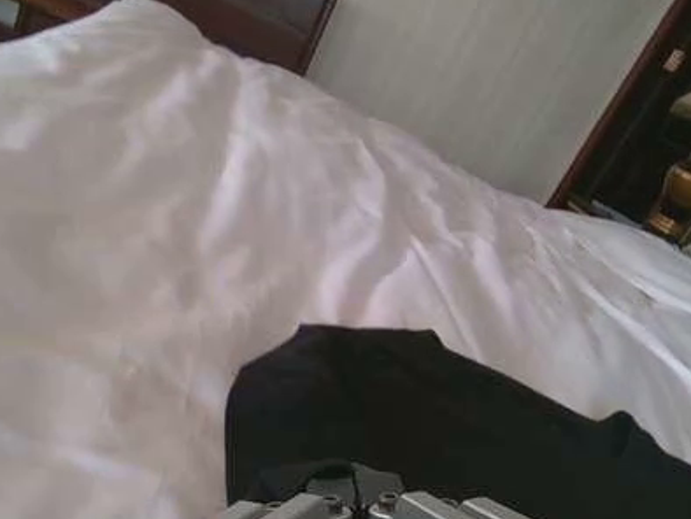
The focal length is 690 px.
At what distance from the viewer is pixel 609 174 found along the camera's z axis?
3.668 metres

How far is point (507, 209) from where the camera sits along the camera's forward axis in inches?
55.48

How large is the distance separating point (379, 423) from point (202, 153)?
1.323ft

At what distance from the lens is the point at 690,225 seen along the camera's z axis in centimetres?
256.1

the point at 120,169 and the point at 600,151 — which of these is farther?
the point at 600,151

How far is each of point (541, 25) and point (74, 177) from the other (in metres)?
3.425

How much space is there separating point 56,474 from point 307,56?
287.3cm

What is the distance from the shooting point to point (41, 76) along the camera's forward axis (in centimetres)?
60.1

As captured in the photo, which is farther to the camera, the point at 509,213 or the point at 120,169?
the point at 509,213

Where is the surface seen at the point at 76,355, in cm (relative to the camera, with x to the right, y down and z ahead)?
(-12.2, 4.3, 30.4)

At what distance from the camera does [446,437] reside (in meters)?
0.380

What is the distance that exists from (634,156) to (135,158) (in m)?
3.493

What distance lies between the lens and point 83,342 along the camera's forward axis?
31.6 cm

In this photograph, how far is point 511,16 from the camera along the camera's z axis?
11.438ft

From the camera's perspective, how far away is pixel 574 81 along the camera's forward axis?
364.7cm

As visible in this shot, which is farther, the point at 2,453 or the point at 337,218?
the point at 337,218

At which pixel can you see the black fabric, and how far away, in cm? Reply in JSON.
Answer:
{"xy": [449, 405], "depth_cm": 41.6}

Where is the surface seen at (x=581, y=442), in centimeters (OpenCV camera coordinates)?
(15.8, 12.3, 46.1)
